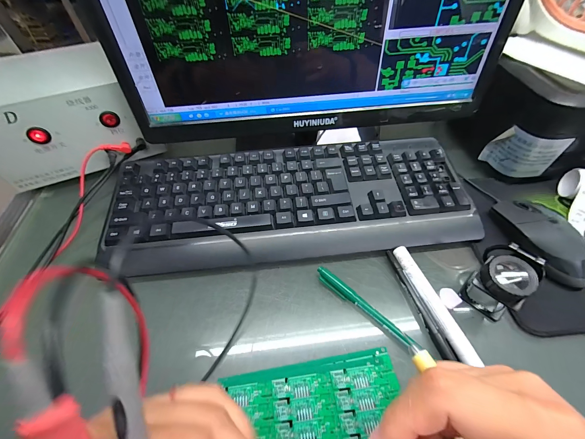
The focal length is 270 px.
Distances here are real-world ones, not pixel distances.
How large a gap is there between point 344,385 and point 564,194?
390mm

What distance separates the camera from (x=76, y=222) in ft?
1.12

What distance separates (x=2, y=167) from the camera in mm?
336

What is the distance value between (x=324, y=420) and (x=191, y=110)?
1.118 ft

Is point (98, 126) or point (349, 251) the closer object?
point (349, 251)

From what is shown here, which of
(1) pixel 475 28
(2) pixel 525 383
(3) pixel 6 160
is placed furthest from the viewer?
(3) pixel 6 160

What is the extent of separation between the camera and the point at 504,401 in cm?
10.4

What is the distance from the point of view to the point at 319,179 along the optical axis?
1.108 feet

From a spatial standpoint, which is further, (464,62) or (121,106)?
(121,106)

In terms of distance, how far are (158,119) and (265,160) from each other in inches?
5.56

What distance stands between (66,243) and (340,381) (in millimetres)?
348

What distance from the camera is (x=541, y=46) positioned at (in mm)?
357

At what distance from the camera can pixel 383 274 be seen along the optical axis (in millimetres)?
296

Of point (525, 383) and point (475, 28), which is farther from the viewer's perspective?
point (475, 28)

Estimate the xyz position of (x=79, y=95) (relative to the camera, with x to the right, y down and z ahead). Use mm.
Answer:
(-256, -149, 323)

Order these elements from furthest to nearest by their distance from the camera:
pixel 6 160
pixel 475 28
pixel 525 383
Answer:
1. pixel 6 160
2. pixel 475 28
3. pixel 525 383

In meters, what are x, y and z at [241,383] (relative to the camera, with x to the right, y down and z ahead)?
(-0.037, 0.120, 0.197)

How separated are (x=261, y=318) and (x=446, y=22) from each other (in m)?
0.37

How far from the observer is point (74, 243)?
1.110 ft

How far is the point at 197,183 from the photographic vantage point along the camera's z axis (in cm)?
33.7

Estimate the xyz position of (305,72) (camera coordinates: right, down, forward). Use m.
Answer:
(0.028, -0.323, 0.593)

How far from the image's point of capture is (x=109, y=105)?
0.35m

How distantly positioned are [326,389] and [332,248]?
148mm
